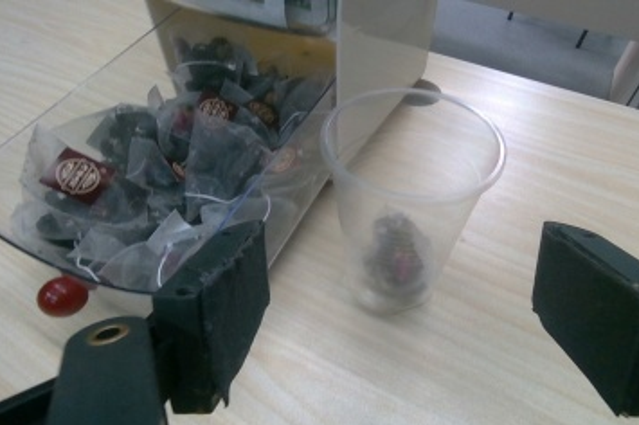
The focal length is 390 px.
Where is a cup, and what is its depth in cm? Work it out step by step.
Location: (414, 148)
Endpoints: (402, 89), (437, 277)
Span in pixels = √((437 - 402)² + (277 - 89)²) = 191 px
Real span ≈ 8.6 cm
Distance from the camera = focal length × real span / span in pixels = 390 × 8.6 / 191 = 17.6 cm
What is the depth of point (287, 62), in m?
0.24
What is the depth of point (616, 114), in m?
0.35
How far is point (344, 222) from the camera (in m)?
0.16
